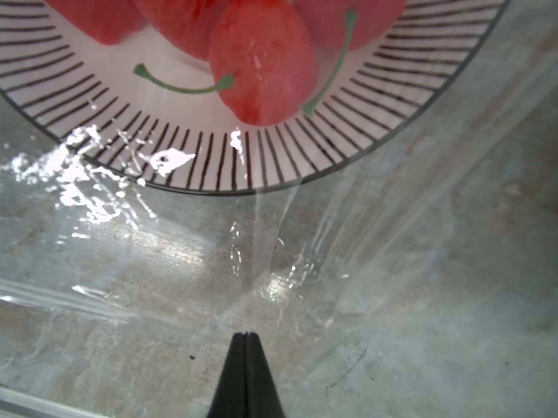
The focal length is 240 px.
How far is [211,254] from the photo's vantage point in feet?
0.439

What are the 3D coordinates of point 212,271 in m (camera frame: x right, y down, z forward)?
(-0.039, 0.034, 0.136)

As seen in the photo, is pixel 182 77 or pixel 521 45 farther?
pixel 521 45

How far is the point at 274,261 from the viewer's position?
0.456ft

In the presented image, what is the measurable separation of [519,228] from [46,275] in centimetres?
27.4

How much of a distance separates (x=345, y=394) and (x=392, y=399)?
0.032 m

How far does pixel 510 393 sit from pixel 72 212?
29.2cm

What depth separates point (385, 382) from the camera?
0.164m

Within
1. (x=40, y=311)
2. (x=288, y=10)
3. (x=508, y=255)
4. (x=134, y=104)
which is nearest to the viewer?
(x=288, y=10)

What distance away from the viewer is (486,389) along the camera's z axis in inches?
6.84

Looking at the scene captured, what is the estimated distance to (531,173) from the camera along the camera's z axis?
149 mm

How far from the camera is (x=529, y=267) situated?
0.160 metres

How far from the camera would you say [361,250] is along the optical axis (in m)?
0.144

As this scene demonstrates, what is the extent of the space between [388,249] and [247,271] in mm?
82

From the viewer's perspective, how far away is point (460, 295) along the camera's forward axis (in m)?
0.158

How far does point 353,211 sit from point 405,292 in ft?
0.193

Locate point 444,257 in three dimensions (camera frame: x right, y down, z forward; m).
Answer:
(0.095, 0.026, 0.152)

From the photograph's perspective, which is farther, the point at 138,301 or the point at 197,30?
the point at 138,301

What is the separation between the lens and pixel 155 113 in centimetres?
9.9

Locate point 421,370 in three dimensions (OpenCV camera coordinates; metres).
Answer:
(0.090, 0.096, 0.165)

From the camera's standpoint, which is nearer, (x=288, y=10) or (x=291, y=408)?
(x=288, y=10)

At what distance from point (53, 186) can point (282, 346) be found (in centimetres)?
15.8

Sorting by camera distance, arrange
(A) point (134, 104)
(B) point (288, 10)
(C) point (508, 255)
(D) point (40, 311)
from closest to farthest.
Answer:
(B) point (288, 10), (A) point (134, 104), (D) point (40, 311), (C) point (508, 255)
